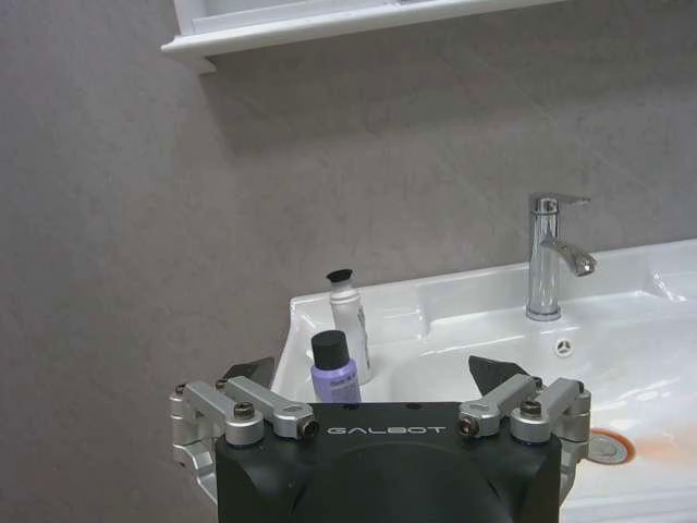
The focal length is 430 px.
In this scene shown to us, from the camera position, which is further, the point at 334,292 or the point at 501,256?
the point at 501,256

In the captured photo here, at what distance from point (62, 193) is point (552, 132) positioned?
2.561ft

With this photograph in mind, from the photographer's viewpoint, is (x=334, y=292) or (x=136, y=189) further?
(x=136, y=189)

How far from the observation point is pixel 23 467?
2.669 ft

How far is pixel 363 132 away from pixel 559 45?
317 millimetres

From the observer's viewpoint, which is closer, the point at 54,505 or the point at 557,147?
the point at 557,147

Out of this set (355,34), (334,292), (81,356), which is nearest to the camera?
(334,292)

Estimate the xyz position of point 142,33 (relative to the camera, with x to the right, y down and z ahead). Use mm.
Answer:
(-304, -342, 623)

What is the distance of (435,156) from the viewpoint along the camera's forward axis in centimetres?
66.9

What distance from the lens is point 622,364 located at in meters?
0.612

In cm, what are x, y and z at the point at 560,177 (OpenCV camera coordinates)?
(33.7, -14.3, 68.0)

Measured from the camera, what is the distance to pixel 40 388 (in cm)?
76.9

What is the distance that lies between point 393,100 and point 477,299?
33.9cm

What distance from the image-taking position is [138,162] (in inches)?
26.40

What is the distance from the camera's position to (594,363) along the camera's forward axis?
24.16 inches

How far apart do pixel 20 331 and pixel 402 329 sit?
660 millimetres

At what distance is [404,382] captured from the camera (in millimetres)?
587

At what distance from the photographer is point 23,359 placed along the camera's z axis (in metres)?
0.754

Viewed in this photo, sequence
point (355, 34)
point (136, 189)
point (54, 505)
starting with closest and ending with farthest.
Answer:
1. point (355, 34)
2. point (136, 189)
3. point (54, 505)

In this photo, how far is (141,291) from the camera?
725mm

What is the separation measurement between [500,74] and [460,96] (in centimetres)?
6.7

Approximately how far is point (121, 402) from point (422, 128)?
28.07 inches

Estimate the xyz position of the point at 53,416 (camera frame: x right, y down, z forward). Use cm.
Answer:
(-54.6, 27.8, 78.5)
